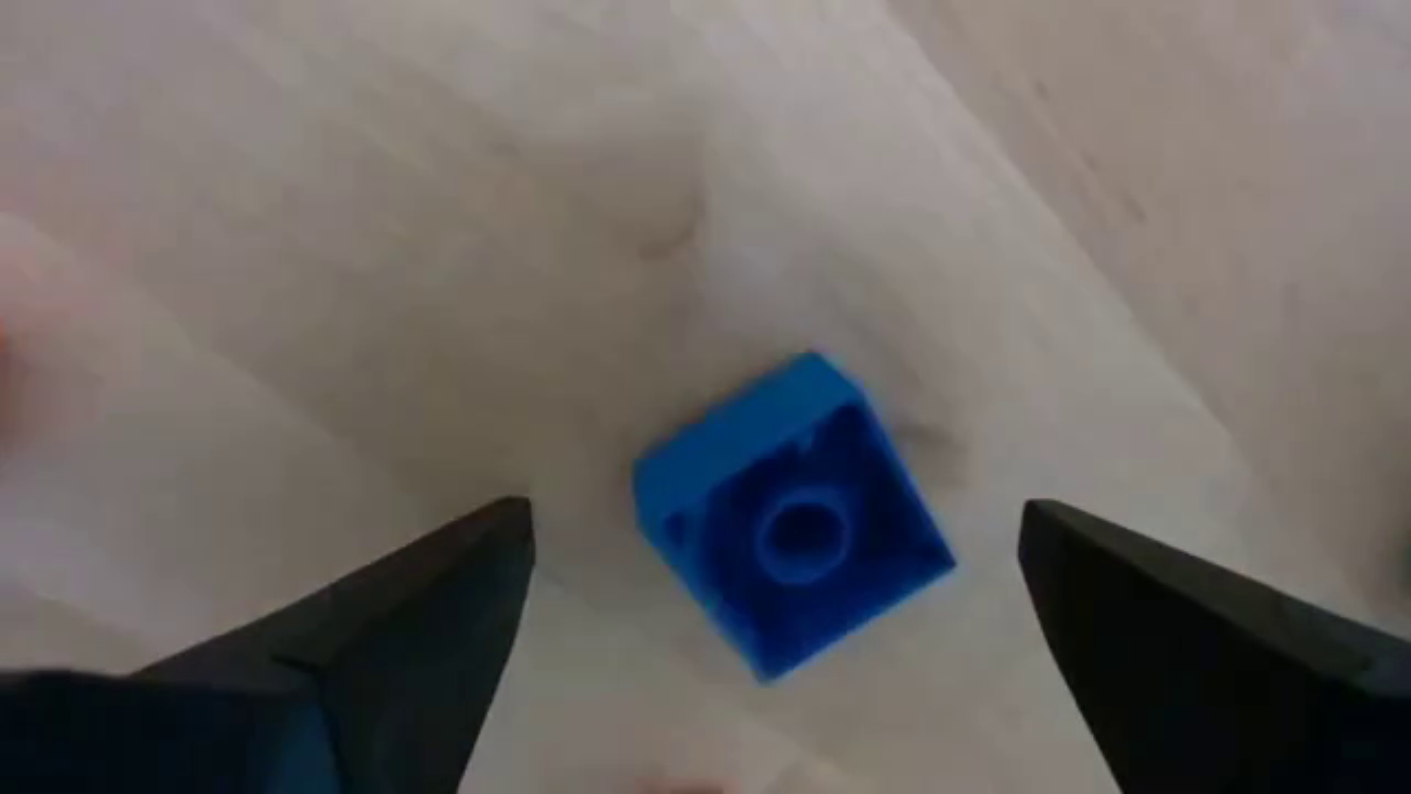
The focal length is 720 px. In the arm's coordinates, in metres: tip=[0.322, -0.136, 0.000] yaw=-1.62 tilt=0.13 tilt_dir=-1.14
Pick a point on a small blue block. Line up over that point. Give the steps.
Small blue block: at (790, 530)
Where the gripper would land: (778, 521)
Gap right in the picture ≈ -0.001 m
Gap up in the picture ≈ 0.005 m
Picture right, in the arm's axes = (cos(yaw), sin(yaw)) = (cos(-1.62), sin(-1.62)) = (-0.049, -0.999)
Picture up, in the arm's axes = (-sin(yaw), cos(yaw)) = (0.999, -0.049)
Move = gap right · picture right + gap up · picture up = -0.001 · (-0.049, -0.999) + 0.005 · (0.999, -0.049) = (0.005, 0.001) m
Target = tip + move = (0.322, -0.136) + (0.005, 0.001) = (0.327, -0.135) m
Length of the move = √(0.005² + 0.001²) = 0.005 m
Lined up before moving (within 0.02 m)? 0.005 < 0.02, so yes
